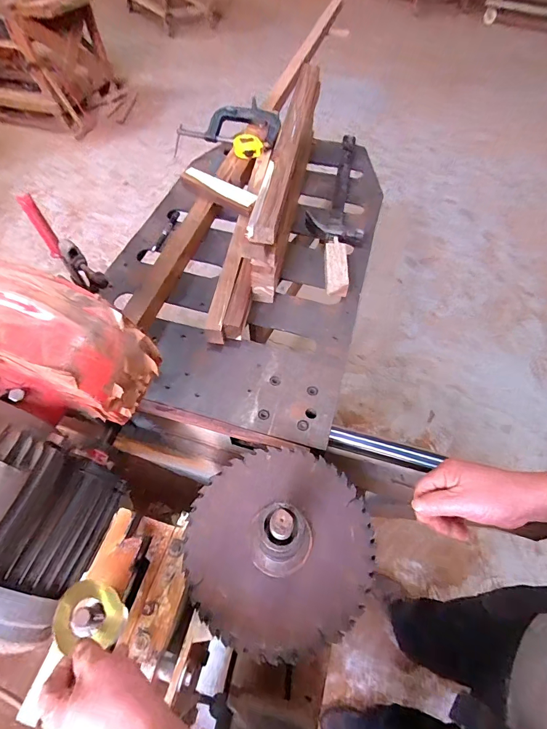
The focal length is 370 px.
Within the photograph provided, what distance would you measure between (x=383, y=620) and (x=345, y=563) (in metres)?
0.867

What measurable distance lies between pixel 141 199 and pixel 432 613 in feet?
7.733

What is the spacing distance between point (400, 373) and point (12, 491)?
4.560 feet

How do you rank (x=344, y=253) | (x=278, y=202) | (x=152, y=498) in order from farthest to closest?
(x=152, y=498)
(x=344, y=253)
(x=278, y=202)

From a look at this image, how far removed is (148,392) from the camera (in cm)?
59.9

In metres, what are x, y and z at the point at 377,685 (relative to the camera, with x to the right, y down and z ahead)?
(0.285, 0.881, 1.005)

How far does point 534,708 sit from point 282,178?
0.731m

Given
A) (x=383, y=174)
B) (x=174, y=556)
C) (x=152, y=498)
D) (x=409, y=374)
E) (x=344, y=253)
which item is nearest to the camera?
(x=174, y=556)

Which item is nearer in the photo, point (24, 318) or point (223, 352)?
point (24, 318)

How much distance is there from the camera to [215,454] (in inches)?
31.10

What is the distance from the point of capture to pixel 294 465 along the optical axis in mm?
512

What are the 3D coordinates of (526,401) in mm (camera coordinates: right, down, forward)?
(974, 144, 1411)

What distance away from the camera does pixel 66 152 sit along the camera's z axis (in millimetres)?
2306

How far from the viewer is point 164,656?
431mm

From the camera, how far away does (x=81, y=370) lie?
0.390 metres

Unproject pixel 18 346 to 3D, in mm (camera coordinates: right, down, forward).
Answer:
(-251, -17, 362)

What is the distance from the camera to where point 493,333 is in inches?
64.83

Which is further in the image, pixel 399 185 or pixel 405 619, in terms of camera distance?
pixel 399 185

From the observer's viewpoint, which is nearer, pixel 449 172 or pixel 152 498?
pixel 152 498

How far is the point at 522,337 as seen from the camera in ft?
5.312

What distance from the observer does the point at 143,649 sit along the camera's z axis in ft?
1.376

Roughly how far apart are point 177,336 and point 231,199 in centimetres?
33.0

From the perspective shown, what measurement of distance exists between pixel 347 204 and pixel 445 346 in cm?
99.4
